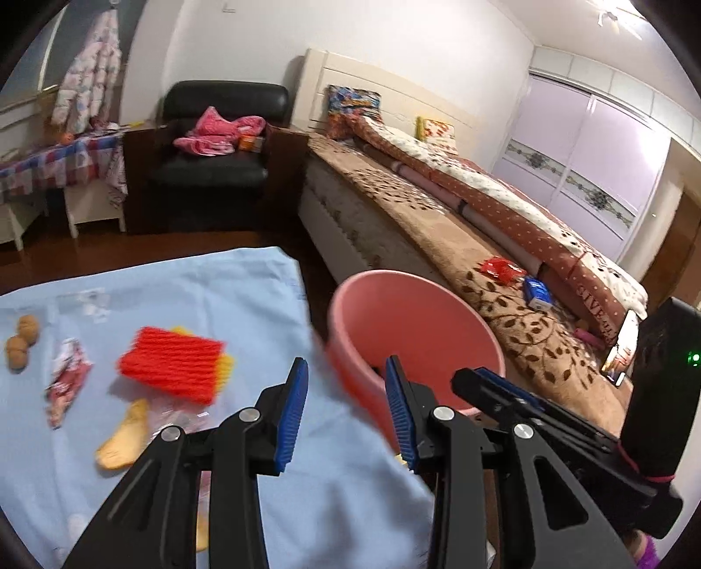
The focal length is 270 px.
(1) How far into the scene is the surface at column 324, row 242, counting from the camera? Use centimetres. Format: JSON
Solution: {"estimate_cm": 108.7}
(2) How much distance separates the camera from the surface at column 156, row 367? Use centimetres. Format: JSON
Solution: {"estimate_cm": 17.2}
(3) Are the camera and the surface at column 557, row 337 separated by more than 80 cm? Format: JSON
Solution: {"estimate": false}
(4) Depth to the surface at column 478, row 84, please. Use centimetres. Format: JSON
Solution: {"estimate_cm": 167.4}
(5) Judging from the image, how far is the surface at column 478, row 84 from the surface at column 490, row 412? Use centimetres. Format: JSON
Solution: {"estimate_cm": 277.2}
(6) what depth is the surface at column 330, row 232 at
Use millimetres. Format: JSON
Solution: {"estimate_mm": 1032}
